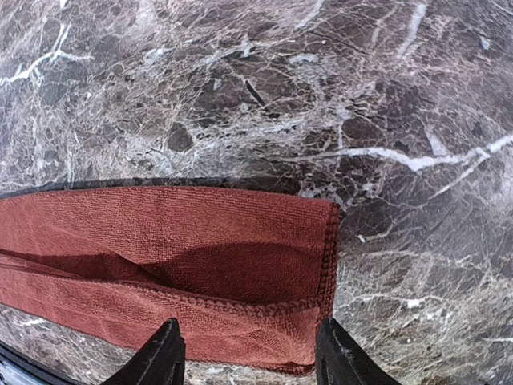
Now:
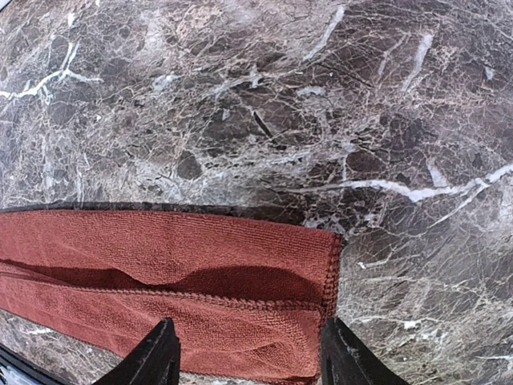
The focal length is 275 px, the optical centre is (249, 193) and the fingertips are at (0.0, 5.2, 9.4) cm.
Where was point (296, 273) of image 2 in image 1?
[293, 245]
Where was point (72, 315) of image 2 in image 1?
[63, 301]
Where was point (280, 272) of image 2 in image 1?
[275, 246]
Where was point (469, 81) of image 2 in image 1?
[465, 50]
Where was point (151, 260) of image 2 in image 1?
[141, 237]
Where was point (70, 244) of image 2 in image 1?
[59, 225]
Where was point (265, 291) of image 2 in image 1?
[260, 267]
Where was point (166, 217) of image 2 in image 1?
[156, 191]
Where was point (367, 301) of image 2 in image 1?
[368, 277]
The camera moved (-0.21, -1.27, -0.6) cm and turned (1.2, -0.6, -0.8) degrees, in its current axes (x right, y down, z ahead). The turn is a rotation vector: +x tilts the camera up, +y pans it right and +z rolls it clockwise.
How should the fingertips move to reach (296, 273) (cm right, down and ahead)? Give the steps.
In image 1: (293, 245)
Lens distortion: too large to triangulate
Depth ≈ 14.1 cm
Right of the camera ≈ 2.6 cm
Down from the camera ≈ 4.3 cm
Offset = (right, down, depth) − fingertips = (2.6, 4.3, 14.1) − (0.0, 5.2, 9.4) = (2.6, -0.9, 4.7) cm
If I closed now, would that point be between the fingertips? no
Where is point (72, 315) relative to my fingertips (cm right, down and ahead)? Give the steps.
In image 1: (63, 301)
Lens distortion: too large to triangulate
Depth ≈ 18.5 cm
Right of the camera ≈ -15.1 cm
Down from the camera ≈ 10.4 cm
Offset = (right, down, depth) − fingertips = (-15.1, 10.4, 18.5) − (0.0, 5.2, 9.4) = (-15.1, 5.2, 9.1) cm
If I closed now, would that point be between the fingertips? no
